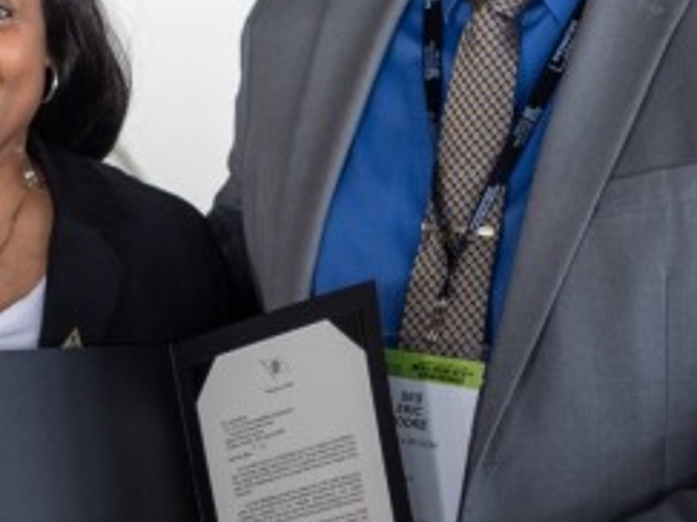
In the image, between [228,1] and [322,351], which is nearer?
[322,351]

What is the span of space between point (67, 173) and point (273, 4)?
34 centimetres

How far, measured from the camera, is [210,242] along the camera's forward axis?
2.21 metres

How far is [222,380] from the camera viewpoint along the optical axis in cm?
190

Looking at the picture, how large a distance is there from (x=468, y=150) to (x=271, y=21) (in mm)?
410

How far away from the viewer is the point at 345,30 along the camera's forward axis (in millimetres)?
2187

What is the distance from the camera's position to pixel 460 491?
6.31 ft

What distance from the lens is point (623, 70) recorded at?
1914mm

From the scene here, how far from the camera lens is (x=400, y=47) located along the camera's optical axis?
7.05 ft

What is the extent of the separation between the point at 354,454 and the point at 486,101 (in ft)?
1.33

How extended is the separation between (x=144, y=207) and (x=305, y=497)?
0.44m

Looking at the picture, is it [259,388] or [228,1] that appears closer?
[259,388]

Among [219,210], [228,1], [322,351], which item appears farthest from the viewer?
[228,1]

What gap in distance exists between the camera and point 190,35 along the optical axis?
26.7 feet

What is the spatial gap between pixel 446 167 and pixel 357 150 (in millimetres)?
134

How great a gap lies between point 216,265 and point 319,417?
402 millimetres

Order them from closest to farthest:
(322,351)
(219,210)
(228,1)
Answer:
(322,351) < (219,210) < (228,1)

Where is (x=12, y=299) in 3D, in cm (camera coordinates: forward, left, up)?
(206, 36, -4)

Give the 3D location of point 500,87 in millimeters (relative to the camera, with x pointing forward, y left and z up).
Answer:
(2018, -156, 179)

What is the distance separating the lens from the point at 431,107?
81.2 inches

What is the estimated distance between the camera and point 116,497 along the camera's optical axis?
1905 mm

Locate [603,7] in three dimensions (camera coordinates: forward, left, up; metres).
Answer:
(1.96, -0.25, 0.25)

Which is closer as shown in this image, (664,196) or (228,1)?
(664,196)
